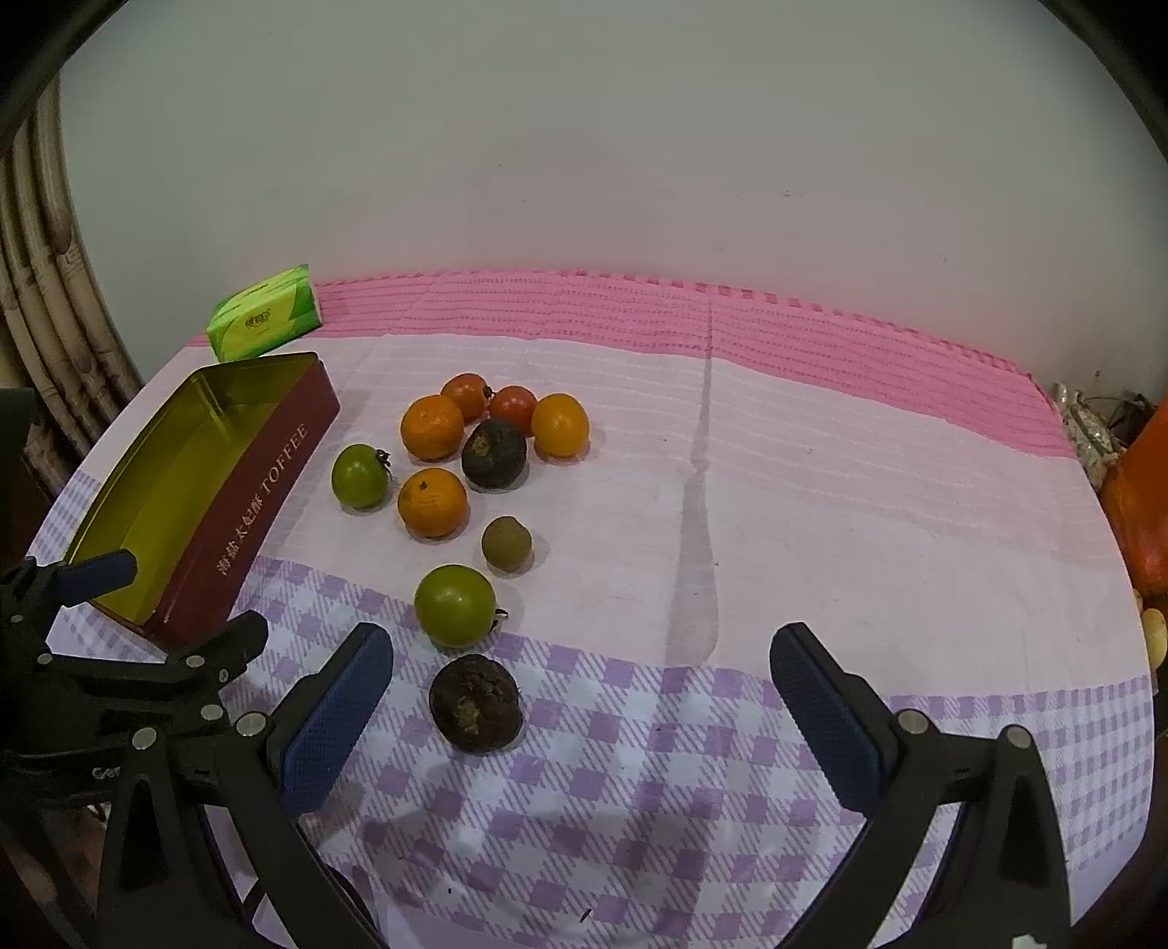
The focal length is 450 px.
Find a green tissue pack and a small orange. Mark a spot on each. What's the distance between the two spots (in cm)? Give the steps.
Green tissue pack: pixel (274, 311), depth ≈ 37.2 cm
Small orange: pixel (431, 502), depth ≈ 22.2 cm
Gap in the image plane ≈ 32.2 cm
Depth gap = 37.2 - 22.2 = 15.0 cm
Total distance = √(gap in the image plane² + depth gap²) = √(32.2² + 15.0²) = 35.5 cm
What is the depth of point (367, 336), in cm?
39.3
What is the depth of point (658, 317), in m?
0.385
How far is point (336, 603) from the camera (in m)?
0.206
